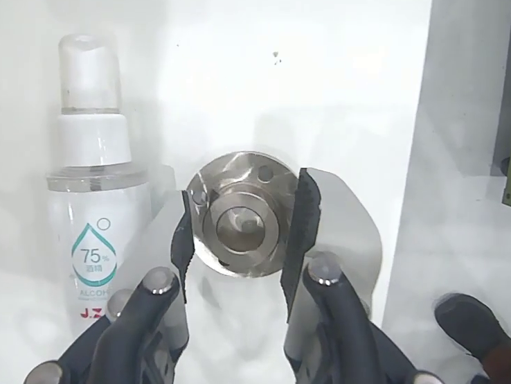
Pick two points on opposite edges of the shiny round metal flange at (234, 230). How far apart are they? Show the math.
Actual span ≈ 4.9 cm
Edge pixels: (228, 274), (247, 152)
Span in pixels = √((247 − 228)² + (274 − 152)²) = 123 px
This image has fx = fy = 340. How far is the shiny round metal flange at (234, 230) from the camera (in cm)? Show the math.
Depth = focal length × actual span ÷ span in pixels = 340 × 4.9 ÷ 123 = 13.5 cm
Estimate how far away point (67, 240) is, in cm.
13.0
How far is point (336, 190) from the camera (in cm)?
10.9
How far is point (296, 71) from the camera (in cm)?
13.3
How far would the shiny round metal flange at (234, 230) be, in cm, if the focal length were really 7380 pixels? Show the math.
Depth = focal length × actual span ÷ span in pixels = 7380 × 4.9 ÷ 123 = 294.0 cm
